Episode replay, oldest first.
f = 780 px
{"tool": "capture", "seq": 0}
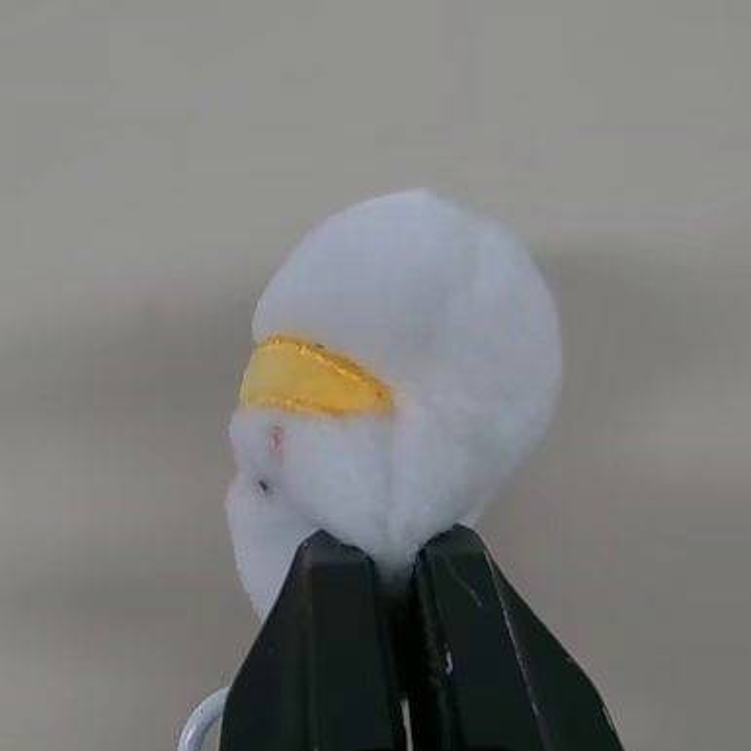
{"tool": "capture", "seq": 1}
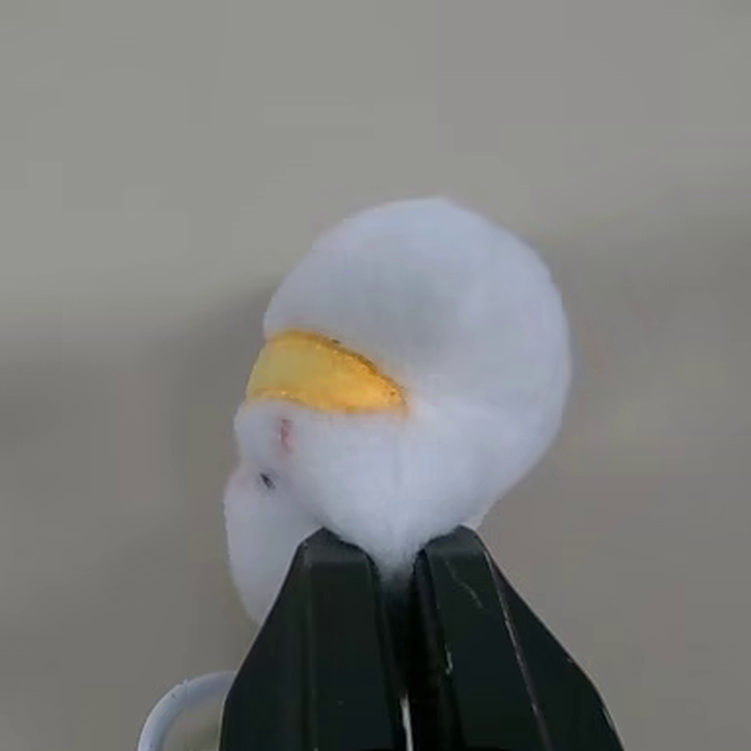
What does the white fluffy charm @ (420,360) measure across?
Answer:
0.043 meters wide.
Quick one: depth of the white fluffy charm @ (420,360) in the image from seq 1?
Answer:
I'd say 0.086 meters.
